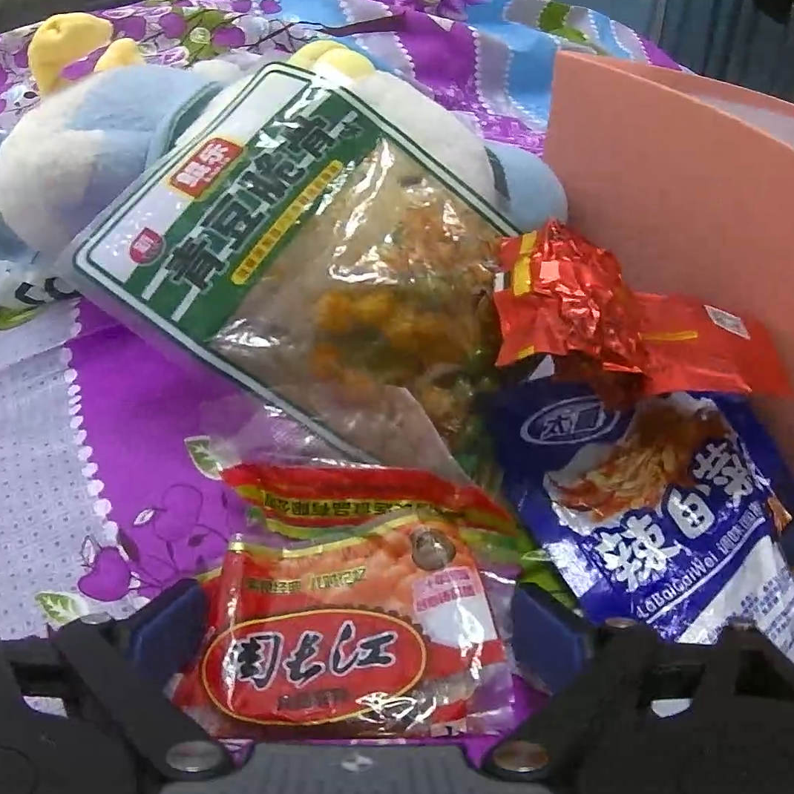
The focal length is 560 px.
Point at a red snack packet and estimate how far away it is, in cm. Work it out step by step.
Pixel: (362, 634)
Edges: (208, 633), (492, 620)
Span in pixels = sqrt((492 - 208)**2 + (633 - 620)**2) = 284 px
Real span ~ 7.2 cm
Depth = focal length * real span / span in pixels = 560 * 7.2 / 284 = 14.2 cm
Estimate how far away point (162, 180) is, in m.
0.146
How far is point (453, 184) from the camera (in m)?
0.171
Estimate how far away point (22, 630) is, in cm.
14.0
